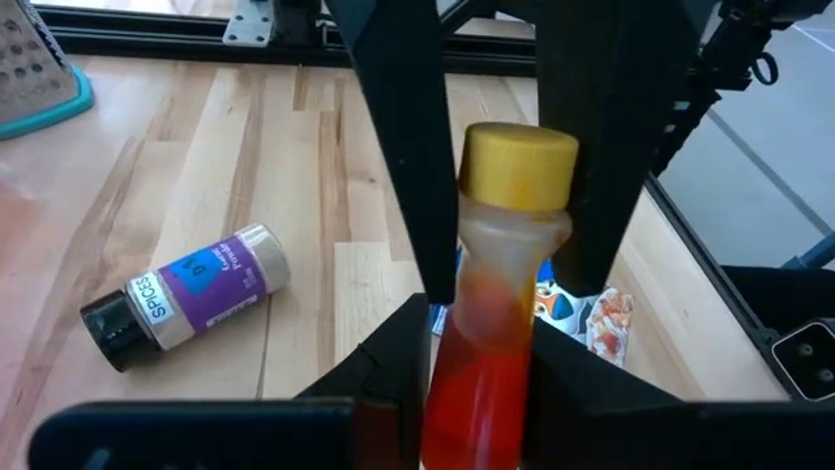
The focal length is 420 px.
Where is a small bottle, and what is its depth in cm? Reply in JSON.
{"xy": [172, 302], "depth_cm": 24.1}
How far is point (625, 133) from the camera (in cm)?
5.6
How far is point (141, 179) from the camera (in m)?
0.356
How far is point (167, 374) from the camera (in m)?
0.255
